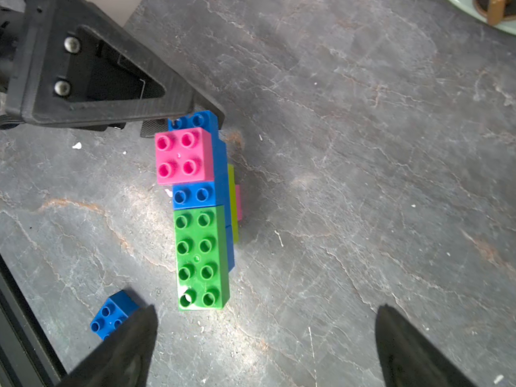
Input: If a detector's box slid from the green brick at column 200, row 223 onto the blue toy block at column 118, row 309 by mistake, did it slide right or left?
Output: left
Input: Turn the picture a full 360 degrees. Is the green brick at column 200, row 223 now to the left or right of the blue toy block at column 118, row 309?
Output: right
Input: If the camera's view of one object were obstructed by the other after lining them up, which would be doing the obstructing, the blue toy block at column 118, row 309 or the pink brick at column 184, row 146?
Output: the pink brick
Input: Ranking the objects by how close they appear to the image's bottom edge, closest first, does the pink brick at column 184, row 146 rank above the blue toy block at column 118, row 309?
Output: no
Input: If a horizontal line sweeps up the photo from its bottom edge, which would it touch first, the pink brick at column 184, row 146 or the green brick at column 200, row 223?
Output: the green brick
